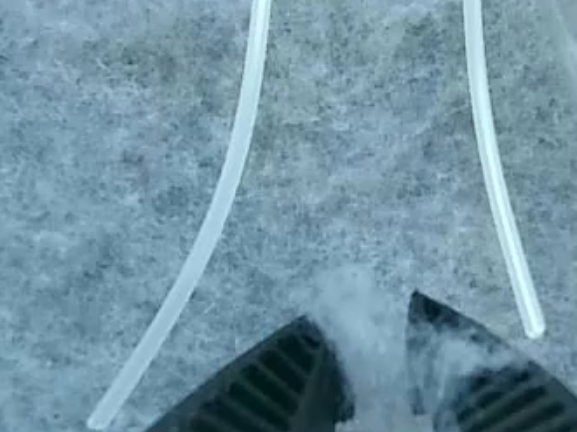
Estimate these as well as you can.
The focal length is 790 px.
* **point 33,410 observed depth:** 141 millimeters
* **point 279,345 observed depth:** 121 millimeters
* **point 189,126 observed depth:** 140 millimeters
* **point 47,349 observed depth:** 141 millimeters
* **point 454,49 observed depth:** 133 millimeters
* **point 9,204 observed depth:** 144 millimeters
